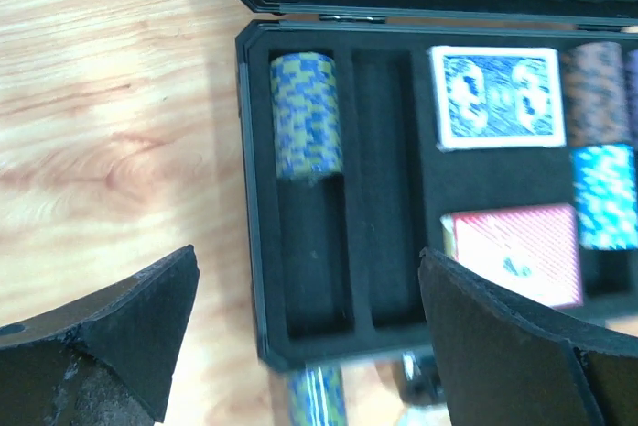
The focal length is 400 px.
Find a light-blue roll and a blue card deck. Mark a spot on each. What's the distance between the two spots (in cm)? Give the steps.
Light-blue roll: pixel (605, 195), depth ≈ 26.1 cm
Blue card deck: pixel (498, 96), depth ≈ 25.5 cm
Offset across the image ≈ 9.8 cm
Depth offset = 26.1 - 25.5 = 0.6 cm
Straight-line distance = √(offset across the image² + depth offset²) = √(9.8² + 0.6²) = 9.8 cm
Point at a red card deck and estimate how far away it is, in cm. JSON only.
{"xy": [516, 252], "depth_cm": 25.0}
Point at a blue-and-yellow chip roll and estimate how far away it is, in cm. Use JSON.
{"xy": [306, 114], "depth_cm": 22.0}
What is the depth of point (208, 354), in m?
0.27
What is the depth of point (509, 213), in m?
0.25
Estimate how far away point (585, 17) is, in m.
0.27
